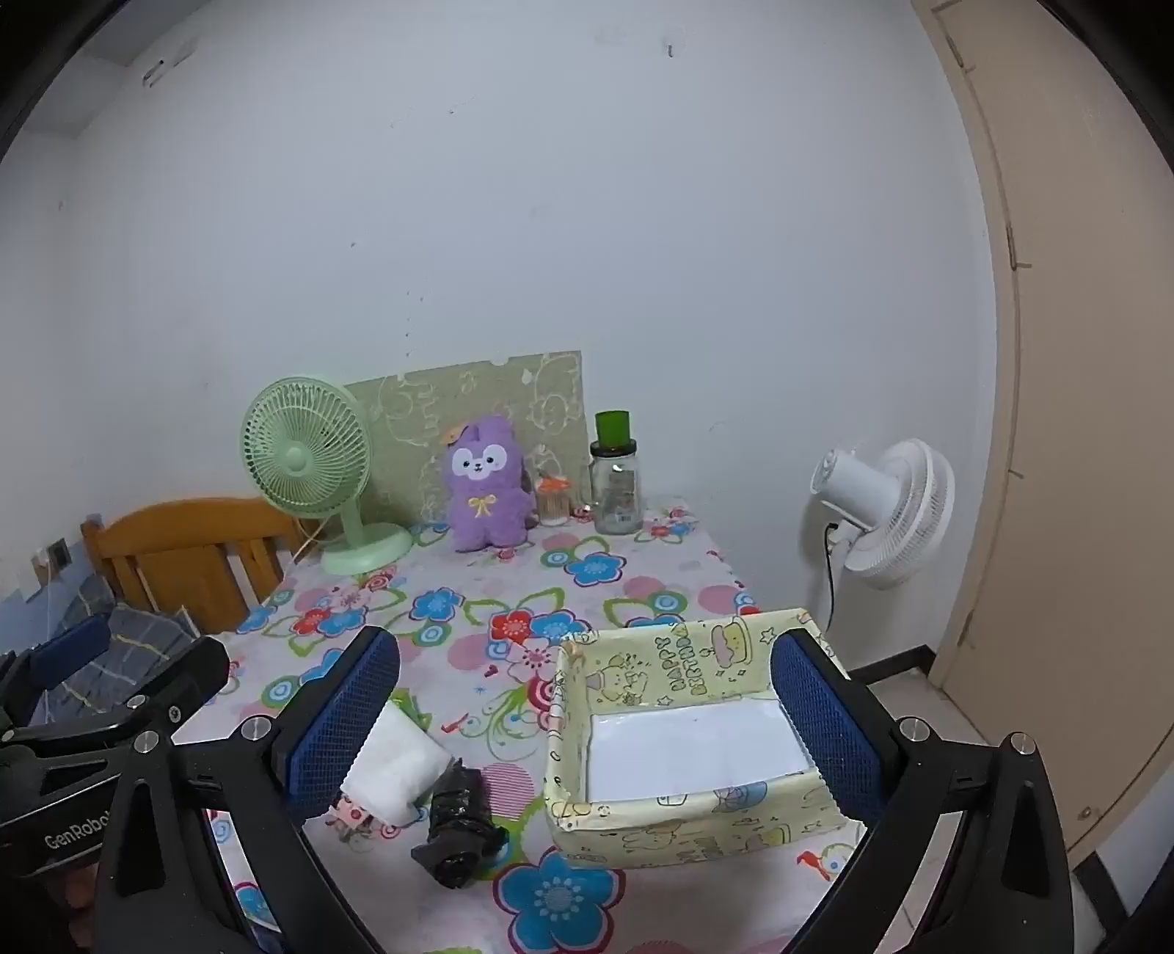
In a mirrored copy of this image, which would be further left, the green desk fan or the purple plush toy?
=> the purple plush toy
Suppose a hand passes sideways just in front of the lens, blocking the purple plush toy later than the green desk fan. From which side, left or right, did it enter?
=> left
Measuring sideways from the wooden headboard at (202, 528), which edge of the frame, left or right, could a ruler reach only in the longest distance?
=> right
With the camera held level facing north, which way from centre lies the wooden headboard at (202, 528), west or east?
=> west
